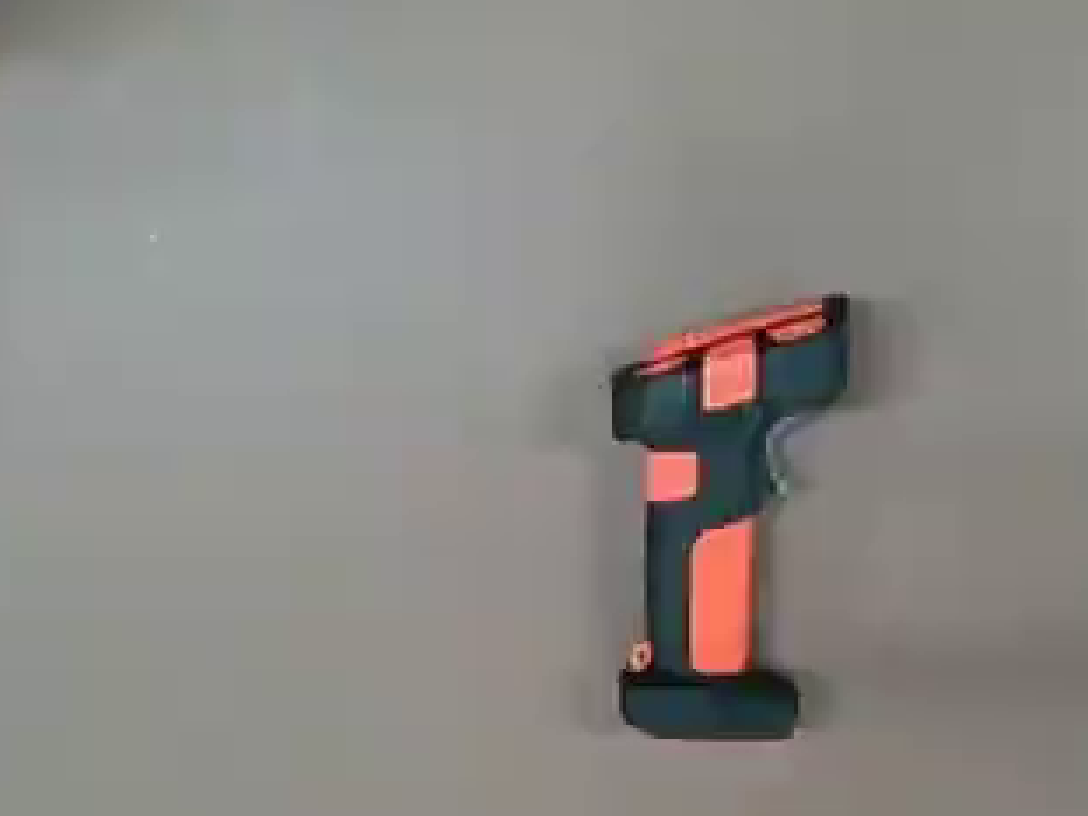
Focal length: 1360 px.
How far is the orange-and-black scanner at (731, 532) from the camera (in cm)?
59.7
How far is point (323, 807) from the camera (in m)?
0.642
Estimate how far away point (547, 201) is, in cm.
59.2
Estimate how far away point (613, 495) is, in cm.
61.5
